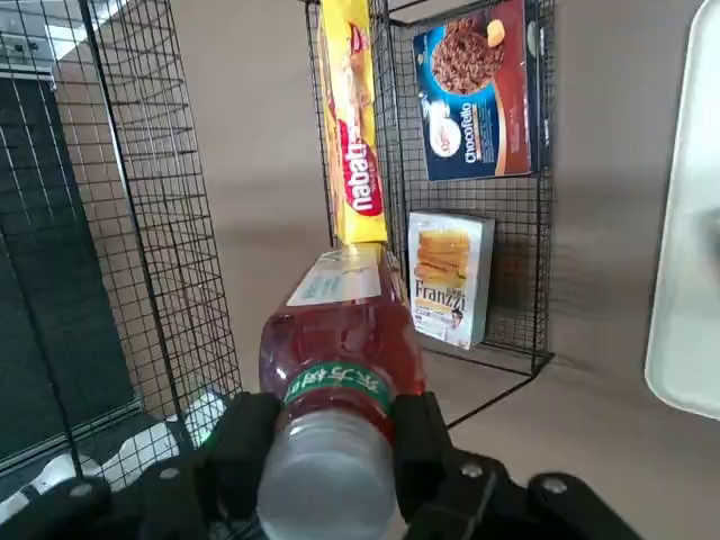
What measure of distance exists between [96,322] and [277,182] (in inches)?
47.29

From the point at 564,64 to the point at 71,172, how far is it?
5.204ft

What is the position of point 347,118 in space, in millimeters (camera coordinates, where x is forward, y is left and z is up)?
(348, 13, 125)

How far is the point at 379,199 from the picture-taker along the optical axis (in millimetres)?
371

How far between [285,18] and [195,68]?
0.913 feet

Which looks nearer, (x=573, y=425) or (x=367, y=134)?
(x=367, y=134)

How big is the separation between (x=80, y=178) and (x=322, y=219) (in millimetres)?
1151

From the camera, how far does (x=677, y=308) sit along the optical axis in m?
0.418

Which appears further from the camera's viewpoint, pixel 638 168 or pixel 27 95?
pixel 27 95

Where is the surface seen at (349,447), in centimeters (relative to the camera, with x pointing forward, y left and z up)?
(10.7, 0.3, -4.3)

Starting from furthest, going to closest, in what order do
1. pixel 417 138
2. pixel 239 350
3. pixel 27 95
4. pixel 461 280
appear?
1. pixel 27 95
2. pixel 239 350
3. pixel 417 138
4. pixel 461 280

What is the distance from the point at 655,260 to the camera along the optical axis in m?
0.420

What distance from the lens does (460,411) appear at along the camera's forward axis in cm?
62.4

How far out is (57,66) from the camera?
127.2 centimetres

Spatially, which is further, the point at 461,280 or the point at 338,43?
the point at 461,280

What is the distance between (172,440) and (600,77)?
1.056 meters

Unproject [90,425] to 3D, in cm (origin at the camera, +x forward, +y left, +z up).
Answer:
(159.4, 100.9, -56.0)

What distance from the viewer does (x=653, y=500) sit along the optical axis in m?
0.480

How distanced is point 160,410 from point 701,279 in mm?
1588

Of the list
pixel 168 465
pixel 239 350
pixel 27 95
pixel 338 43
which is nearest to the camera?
pixel 168 465

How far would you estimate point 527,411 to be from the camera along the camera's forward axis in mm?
556

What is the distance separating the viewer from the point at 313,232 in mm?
736

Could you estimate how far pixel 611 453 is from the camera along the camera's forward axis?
19.58 inches
